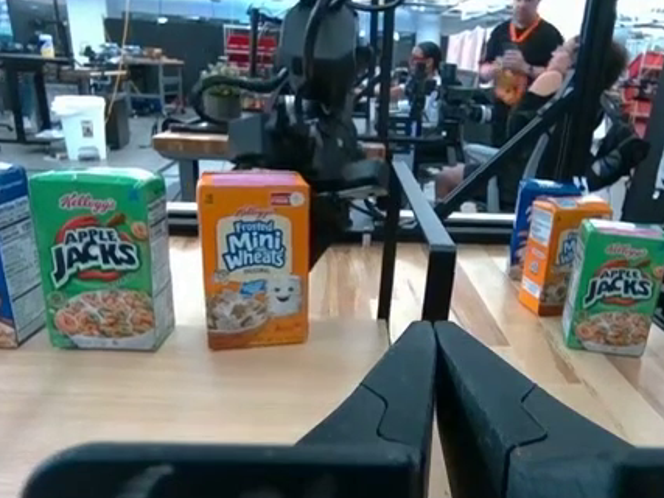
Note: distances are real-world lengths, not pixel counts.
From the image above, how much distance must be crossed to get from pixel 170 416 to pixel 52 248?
143 mm

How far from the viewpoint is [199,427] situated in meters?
0.301

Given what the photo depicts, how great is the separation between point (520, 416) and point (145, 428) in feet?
0.930

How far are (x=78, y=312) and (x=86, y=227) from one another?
63 mm

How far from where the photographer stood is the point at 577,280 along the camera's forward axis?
17.63 inches

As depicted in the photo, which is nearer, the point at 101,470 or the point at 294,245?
the point at 101,470

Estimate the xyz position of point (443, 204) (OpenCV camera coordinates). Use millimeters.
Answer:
(167, -66, 737)

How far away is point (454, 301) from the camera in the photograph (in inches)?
22.04

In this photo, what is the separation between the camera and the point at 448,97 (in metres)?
1.737

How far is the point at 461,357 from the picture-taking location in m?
0.083

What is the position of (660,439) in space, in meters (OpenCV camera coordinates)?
(0.242, 0.141, 0.341)

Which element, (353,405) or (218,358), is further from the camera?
(218,358)

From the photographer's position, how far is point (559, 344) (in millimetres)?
470

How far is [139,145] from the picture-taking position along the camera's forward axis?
4.490 metres

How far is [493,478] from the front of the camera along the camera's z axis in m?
0.062

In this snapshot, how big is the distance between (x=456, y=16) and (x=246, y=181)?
3895 mm

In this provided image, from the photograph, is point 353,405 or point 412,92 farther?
point 412,92

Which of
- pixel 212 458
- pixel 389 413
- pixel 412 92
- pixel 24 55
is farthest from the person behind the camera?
pixel 24 55

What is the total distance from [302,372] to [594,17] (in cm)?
60.2

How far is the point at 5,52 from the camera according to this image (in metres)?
4.266

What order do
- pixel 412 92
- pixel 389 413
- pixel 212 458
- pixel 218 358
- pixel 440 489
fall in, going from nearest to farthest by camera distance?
pixel 212 458 < pixel 389 413 < pixel 440 489 < pixel 218 358 < pixel 412 92

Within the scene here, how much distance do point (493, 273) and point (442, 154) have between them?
1.344m

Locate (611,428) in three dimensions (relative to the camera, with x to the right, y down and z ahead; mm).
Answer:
(210, 135, 353)
